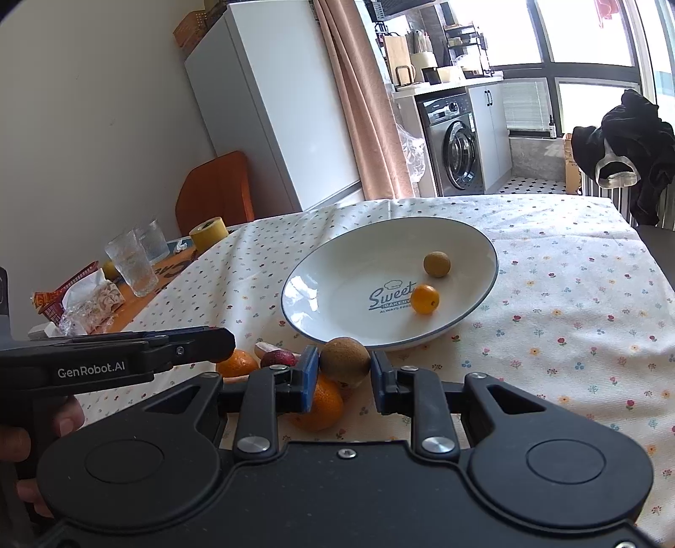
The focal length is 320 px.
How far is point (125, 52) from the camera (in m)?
0.88
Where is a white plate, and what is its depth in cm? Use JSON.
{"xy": [352, 286], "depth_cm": 33.8}
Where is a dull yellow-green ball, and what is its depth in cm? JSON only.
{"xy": [437, 263], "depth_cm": 30.0}
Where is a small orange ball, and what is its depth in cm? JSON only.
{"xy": [425, 299], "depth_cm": 26.0}
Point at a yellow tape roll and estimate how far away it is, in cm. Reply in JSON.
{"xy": [211, 231], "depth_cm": 60.8}
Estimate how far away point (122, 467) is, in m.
0.04
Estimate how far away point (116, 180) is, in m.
1.05
